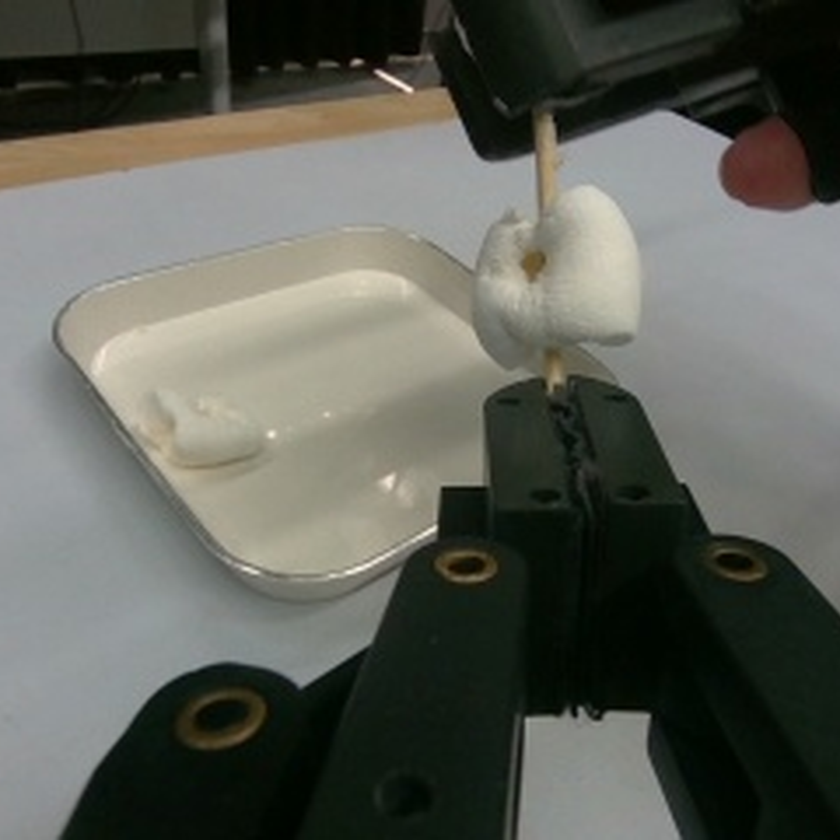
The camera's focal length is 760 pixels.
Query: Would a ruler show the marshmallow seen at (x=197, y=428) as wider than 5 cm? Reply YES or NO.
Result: NO
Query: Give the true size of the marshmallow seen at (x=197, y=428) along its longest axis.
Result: 3.4 cm
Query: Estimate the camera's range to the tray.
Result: 28.8 cm
